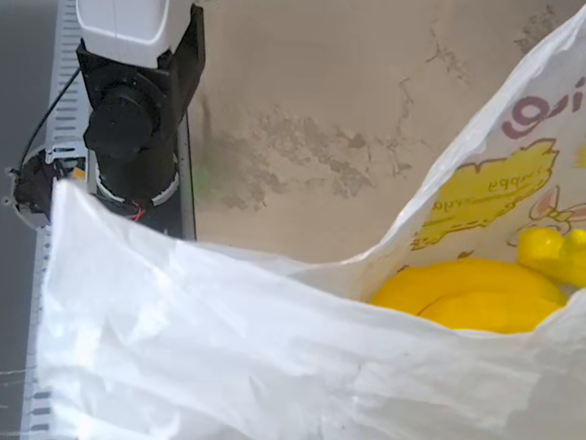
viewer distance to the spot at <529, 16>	705 mm
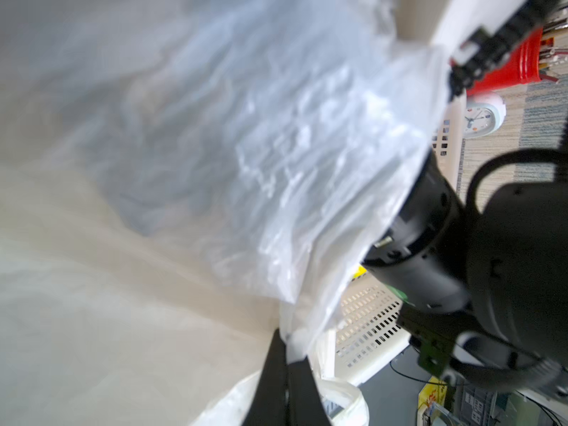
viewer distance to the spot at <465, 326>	128 mm
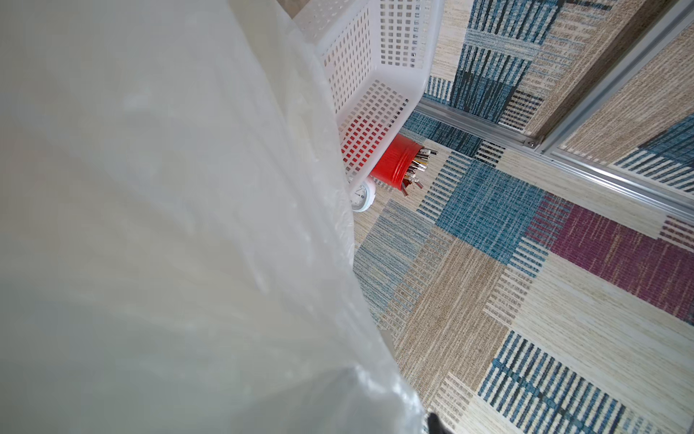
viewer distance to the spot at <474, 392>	551 mm
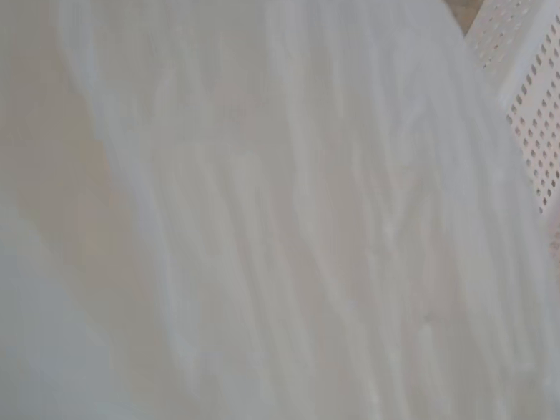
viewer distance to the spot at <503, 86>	242 mm
